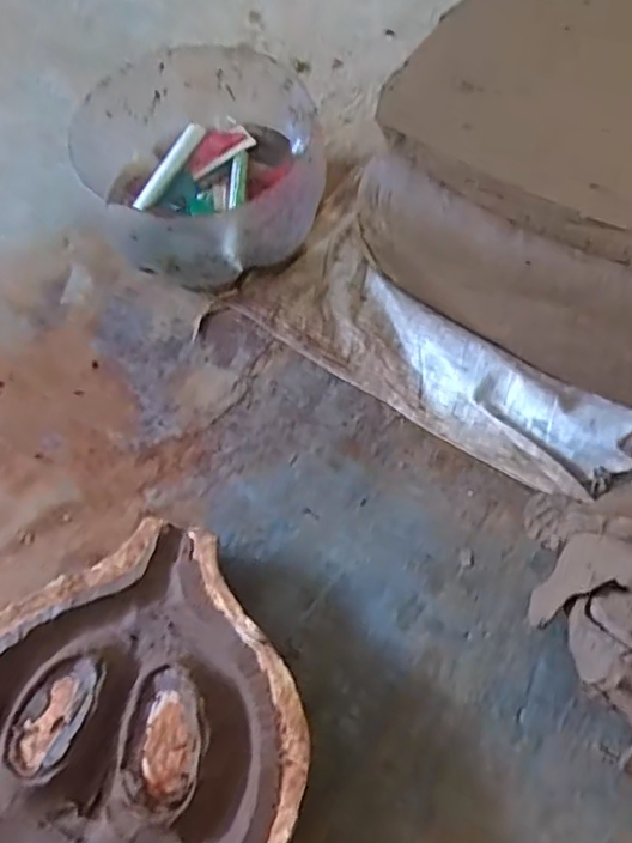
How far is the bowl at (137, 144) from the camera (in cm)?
70.1
